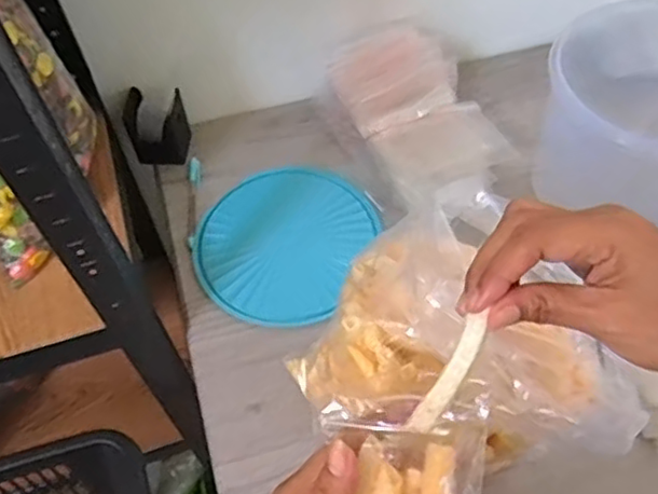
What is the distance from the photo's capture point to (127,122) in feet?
2.650

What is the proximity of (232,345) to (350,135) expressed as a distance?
0.948ft

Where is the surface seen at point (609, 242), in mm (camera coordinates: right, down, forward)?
(127, -2, 306)

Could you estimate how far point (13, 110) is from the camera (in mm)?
401

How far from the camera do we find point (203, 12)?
0.810m

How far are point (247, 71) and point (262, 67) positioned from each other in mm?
21

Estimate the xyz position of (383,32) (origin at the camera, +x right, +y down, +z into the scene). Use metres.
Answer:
(0.064, -0.253, 0.805)

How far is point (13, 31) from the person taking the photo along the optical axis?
53.7 cm

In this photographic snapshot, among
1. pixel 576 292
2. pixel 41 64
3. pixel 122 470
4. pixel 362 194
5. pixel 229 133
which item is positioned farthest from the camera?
pixel 229 133

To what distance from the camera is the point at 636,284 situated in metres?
0.309

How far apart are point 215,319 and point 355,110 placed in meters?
0.294

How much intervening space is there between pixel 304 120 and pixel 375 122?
0.120 meters

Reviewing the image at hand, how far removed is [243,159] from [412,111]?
0.722 feet

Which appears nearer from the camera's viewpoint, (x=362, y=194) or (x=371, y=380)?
(x=371, y=380)

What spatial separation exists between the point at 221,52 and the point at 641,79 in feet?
1.821

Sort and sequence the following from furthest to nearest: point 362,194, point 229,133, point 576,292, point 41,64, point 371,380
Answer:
point 229,133 > point 362,194 > point 41,64 > point 371,380 > point 576,292

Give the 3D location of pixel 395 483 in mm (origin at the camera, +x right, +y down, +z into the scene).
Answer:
(34, 120, 345)

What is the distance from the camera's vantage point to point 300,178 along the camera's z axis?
820mm

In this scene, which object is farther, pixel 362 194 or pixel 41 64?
pixel 362 194

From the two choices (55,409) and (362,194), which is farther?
(55,409)

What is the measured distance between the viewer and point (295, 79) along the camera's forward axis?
0.885 meters

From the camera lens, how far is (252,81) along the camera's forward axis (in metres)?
0.888

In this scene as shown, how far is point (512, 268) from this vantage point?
317 mm
